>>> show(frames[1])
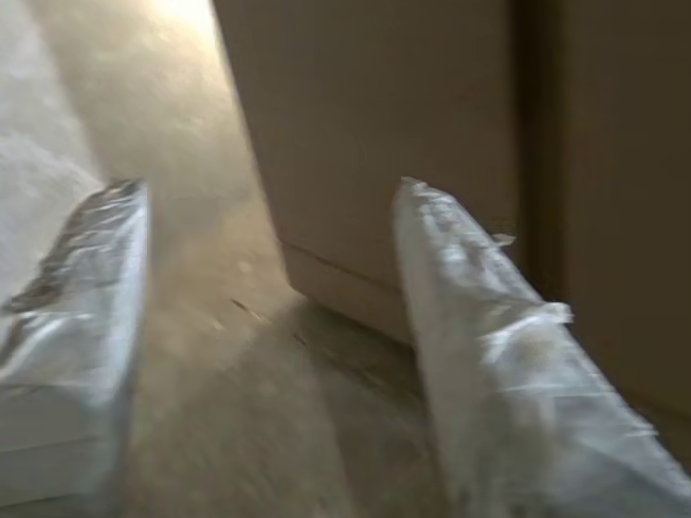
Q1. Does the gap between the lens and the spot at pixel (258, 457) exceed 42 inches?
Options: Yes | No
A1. No

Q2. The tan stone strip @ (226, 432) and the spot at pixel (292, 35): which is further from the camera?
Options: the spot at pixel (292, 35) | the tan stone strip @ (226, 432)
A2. the tan stone strip @ (226, 432)

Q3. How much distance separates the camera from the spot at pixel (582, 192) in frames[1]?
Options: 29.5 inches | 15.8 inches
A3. 15.8 inches

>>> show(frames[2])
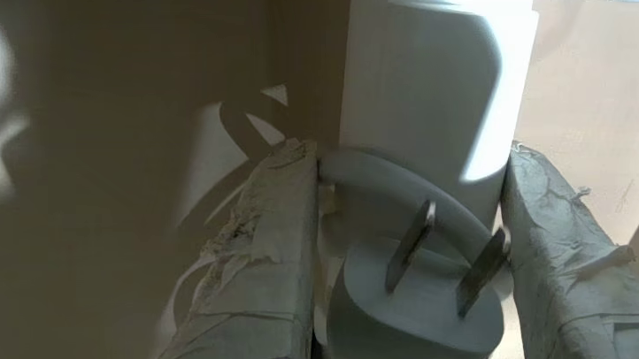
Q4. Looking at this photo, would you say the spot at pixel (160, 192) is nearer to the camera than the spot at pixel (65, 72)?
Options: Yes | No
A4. No

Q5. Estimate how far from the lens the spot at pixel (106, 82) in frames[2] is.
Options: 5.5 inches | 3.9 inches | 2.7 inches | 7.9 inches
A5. 5.5 inches

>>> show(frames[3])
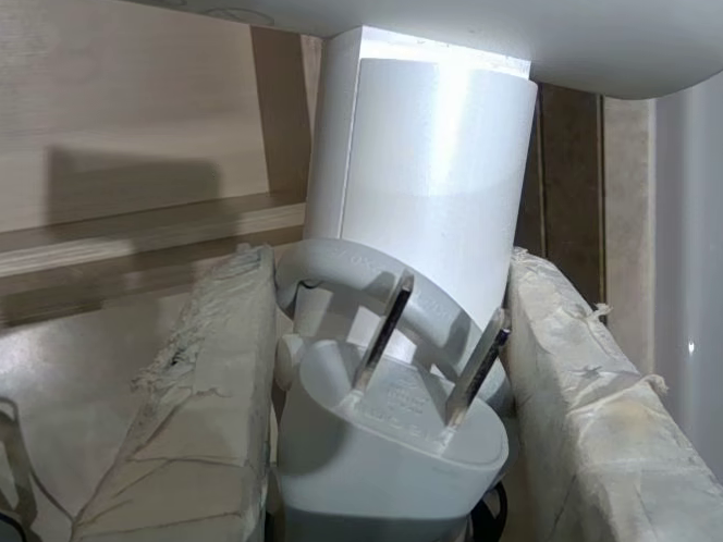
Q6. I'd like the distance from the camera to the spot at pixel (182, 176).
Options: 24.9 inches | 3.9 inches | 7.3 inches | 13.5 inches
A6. 24.9 inches

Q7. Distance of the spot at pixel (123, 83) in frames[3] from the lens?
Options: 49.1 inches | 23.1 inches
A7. 23.1 inches

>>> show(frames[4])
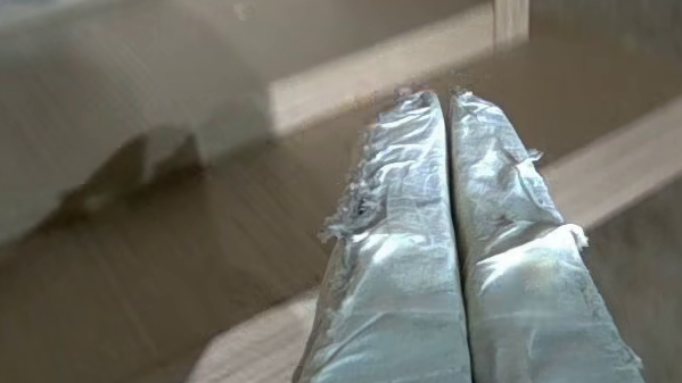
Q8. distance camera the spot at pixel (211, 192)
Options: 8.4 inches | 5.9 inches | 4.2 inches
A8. 8.4 inches

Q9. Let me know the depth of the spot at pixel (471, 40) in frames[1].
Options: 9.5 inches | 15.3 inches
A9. 15.3 inches

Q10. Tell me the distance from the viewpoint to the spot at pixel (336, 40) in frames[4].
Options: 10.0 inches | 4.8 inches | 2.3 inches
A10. 10.0 inches

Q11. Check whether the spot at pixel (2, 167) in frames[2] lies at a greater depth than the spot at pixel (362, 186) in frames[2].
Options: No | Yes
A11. Yes

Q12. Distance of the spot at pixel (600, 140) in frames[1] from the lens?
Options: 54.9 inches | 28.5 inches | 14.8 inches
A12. 14.8 inches

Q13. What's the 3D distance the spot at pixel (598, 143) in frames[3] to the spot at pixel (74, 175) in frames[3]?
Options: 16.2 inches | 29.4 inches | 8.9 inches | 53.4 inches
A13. 16.2 inches

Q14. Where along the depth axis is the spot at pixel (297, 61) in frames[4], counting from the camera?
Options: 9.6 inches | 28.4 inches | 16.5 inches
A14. 9.6 inches

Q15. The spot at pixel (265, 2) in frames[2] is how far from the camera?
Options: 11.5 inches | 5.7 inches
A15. 5.7 inches

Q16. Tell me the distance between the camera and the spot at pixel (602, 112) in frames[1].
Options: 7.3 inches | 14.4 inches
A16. 14.4 inches

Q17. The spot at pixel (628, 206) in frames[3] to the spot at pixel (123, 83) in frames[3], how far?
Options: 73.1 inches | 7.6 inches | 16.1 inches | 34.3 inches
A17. 16.1 inches

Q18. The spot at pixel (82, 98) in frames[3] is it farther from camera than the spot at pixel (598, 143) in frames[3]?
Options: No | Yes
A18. Yes

